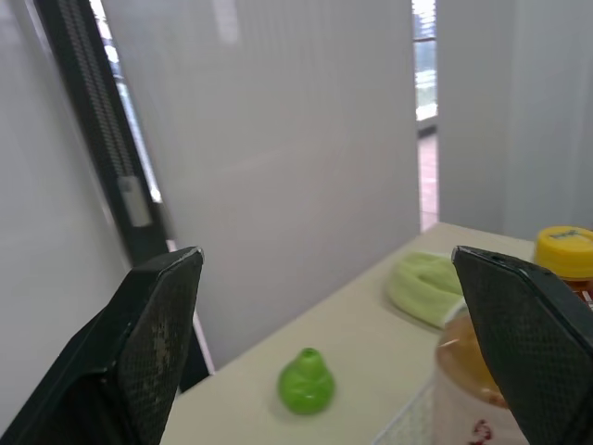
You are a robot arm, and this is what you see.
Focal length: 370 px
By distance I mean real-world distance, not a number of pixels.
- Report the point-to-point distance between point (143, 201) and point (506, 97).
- 0.80 metres.
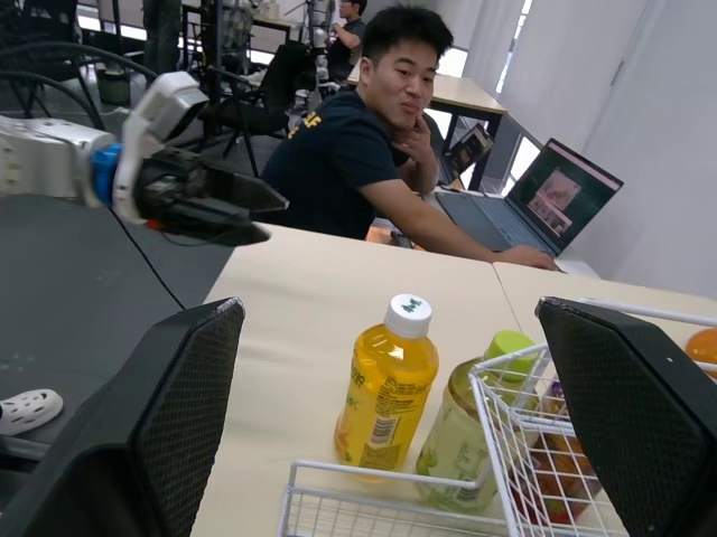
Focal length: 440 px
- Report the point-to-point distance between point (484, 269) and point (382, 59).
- 0.52 metres.
